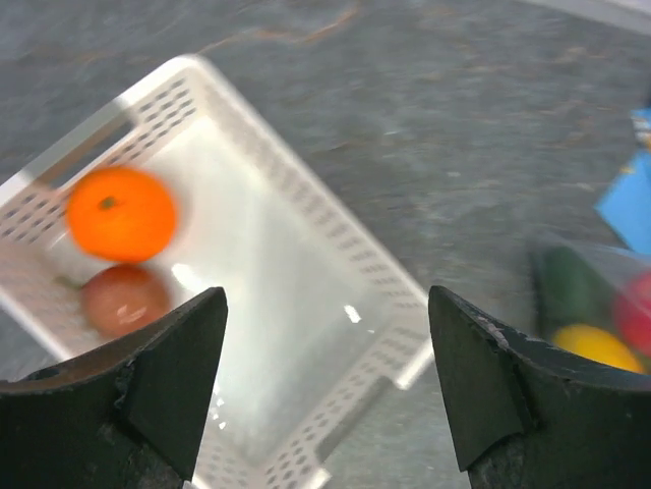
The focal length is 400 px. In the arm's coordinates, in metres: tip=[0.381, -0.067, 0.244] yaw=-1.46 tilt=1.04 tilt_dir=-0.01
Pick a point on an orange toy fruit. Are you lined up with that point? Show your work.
Orange toy fruit: pixel (120, 213)
Spot straight below the gripper: (279, 300)
Offset right in the image ≈ -0.119 m
Offset up in the image ≈ 0.062 m
Image right, in the arm's axes = (cos(yaw), sin(yaw)) = (cos(-1.46), sin(-1.46)) = (0.111, -0.994)
Image up, in the arm's axes = (-sin(yaw), cos(yaw)) = (0.994, 0.111)
Move = offset right * image right + offset up * image up = -0.119 * (0.111, -0.994) + 0.062 * (0.994, 0.111) = (0.048, 0.125) m
Goal = tip + move = (0.381, -0.067) + (0.048, 0.125) = (0.429, 0.058) m
Distance to move = sqrt(0.048^2 + 0.125^2) = 0.134 m
Lined up (within 0.02 m)? 0.134 >= 0.02, so no
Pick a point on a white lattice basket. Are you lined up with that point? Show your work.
White lattice basket: pixel (329, 315)
Spot straight below the gripper: (279, 300)
Offset right in the image ≈ 0.047 m
Offset up in the image ≈ -0.013 m
Image right, in the arm's axes = (cos(yaw), sin(yaw)) = (cos(-1.46), sin(-1.46)) = (0.111, -0.994)
Image up, in the arm's axes = (-sin(yaw), cos(yaw)) = (0.994, 0.111)
Move = offset right * image right + offset up * image up = 0.047 * (0.111, -0.994) + (-0.013) * (0.994, 0.111) = (-0.008, -0.048) m
Goal = tip + move = (0.381, -0.067) + (-0.008, -0.048) = (0.373, -0.115) m
Distance to move = sqrt((-0.008)^2 + (-0.048)^2) = 0.049 m
Lined up (within 0.02 m)? 0.049 >= 0.02, so no
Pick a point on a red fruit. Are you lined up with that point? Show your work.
Red fruit: pixel (632, 308)
Spot straight below the gripper: (279, 300)
Offset right in the image ≈ 0.292 m
Offset up in the image ≈ -0.009 m
Image right, in the arm's axes = (cos(yaw), sin(yaw)) = (cos(-1.46), sin(-1.46)) = (0.111, -0.994)
Image up, in the arm's axes = (-sin(yaw), cos(yaw)) = (0.994, 0.111)
Move = offset right * image right + offset up * image up = 0.292 * (0.111, -0.994) + (-0.009) * (0.994, 0.111) = (0.023, -0.291) m
Goal = tip + move = (0.381, -0.067) + (0.023, -0.291) = (0.404, -0.358) m
Distance to move = sqrt(0.023^2 + (-0.291)^2) = 0.292 m
Lined up (within 0.02 m)? 0.292 >= 0.02, so no
